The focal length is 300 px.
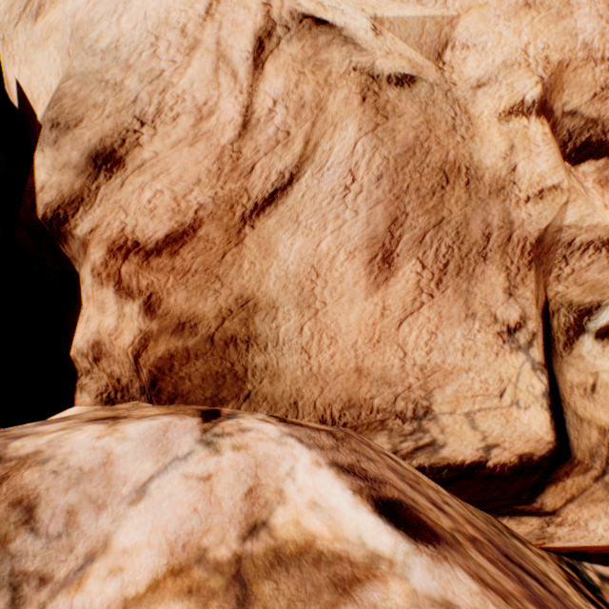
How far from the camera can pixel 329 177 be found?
2797 mm

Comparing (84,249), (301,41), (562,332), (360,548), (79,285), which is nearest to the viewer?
(360,548)

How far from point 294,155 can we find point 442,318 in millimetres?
2120

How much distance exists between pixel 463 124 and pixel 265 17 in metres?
2.25

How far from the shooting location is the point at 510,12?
3.62 meters

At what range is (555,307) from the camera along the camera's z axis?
3.69m

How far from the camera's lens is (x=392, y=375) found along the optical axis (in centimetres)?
305

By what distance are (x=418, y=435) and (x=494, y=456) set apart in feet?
2.79

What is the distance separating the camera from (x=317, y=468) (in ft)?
8.16

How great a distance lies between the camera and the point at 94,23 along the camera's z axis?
10.5 feet

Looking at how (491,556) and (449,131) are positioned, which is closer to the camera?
(491,556)

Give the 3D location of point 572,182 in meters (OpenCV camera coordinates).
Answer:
(3.25, -1.48, 3.70)

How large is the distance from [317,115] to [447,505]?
3.93m

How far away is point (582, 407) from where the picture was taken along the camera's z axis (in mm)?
3604

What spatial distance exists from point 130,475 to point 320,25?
4.06 metres

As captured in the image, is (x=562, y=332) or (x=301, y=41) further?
(x=562, y=332)

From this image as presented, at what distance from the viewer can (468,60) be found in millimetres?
3551

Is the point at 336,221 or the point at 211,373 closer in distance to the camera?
the point at 336,221

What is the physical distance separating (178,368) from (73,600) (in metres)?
1.77

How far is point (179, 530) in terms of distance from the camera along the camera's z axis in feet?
5.76

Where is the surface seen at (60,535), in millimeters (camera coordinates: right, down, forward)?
(-1418, 1340, 1769)

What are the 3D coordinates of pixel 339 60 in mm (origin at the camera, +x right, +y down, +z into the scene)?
(316, -2218, 2768)

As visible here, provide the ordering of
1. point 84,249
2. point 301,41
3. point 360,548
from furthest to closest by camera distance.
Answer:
point 84,249, point 301,41, point 360,548
